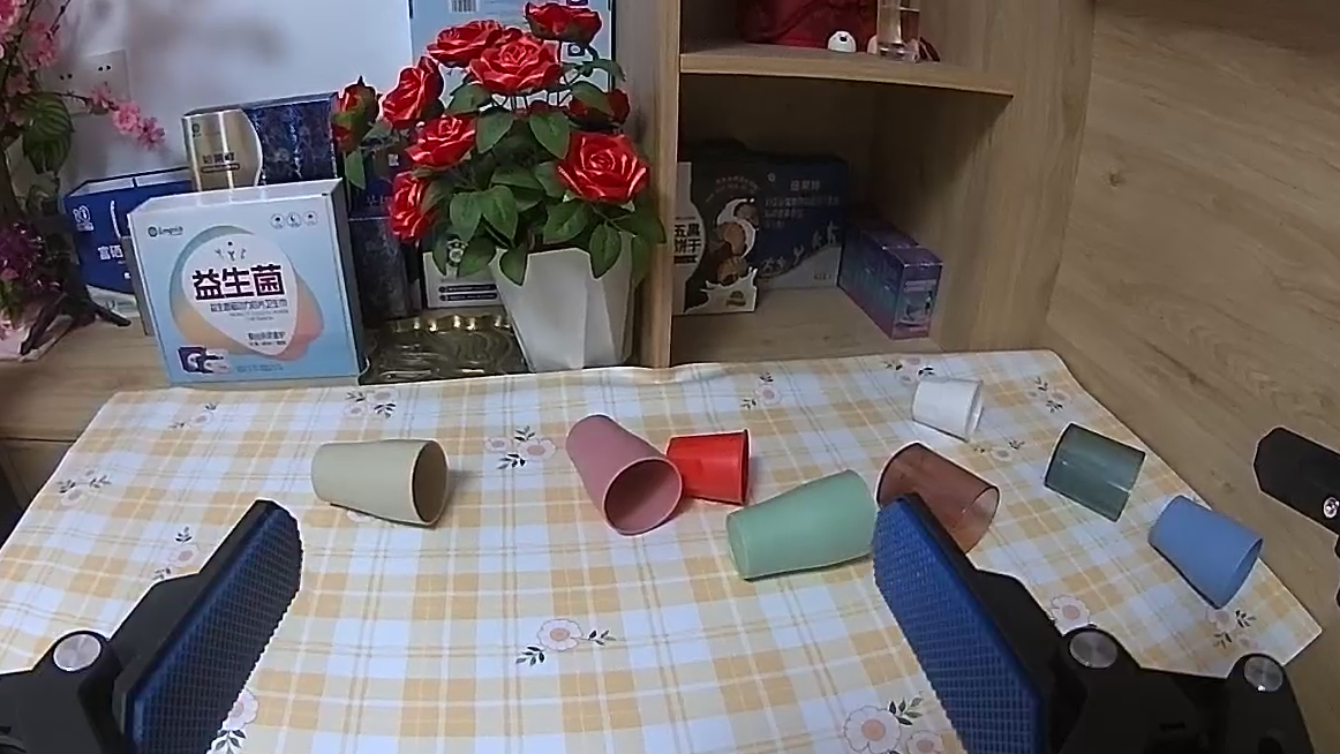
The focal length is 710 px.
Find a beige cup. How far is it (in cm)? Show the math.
Pixel: (385, 476)
Endpoints: (379, 439), (379, 517)
Apparent size = 517 - 439 = 78 px
Actual size ≈ 6.4 cm
Depth = focal length · actual size / apparent size = 710 · 6.4 / 78 = 58.3 cm
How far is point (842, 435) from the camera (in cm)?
68.1
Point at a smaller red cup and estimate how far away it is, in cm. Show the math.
Pixel: (712, 460)
Endpoints: (677, 467), (747, 467)
Apparent size = 747 - 677 = 70 px
Actual size ≈ 5.9 cm
Depth = focal length · actual size / apparent size = 710 · 5.9 / 70 = 59.8 cm
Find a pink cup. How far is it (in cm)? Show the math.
Pixel: (647, 476)
Endpoints: (573, 426), (666, 519)
Apparent size = √((666 - 573)² + (519 - 426)²) = 132 px
Actual size ≈ 11.4 cm
Depth = focal length · actual size / apparent size = 710 · 11.4 / 132 = 61.3 cm
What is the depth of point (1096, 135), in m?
0.69
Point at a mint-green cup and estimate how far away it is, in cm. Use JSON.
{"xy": [820, 522], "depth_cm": 48.8}
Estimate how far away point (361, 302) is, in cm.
94.4
